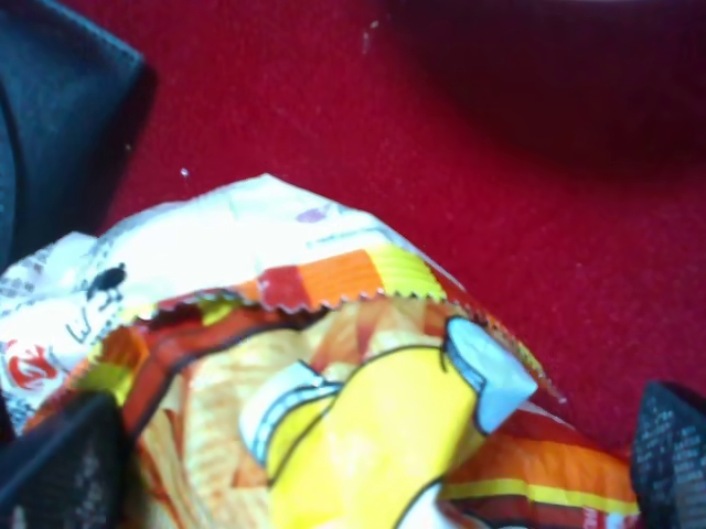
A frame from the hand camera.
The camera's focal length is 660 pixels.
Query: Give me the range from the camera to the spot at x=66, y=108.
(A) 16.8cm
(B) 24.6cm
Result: A
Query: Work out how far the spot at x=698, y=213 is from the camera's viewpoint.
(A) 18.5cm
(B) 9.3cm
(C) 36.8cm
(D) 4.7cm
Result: A
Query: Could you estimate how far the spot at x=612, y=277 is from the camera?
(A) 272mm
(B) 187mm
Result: B
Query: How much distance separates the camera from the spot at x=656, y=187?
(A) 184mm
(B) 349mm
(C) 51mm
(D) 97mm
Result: A
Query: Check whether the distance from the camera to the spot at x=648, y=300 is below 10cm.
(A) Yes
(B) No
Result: B
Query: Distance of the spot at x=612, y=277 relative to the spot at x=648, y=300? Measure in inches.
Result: 0.5in
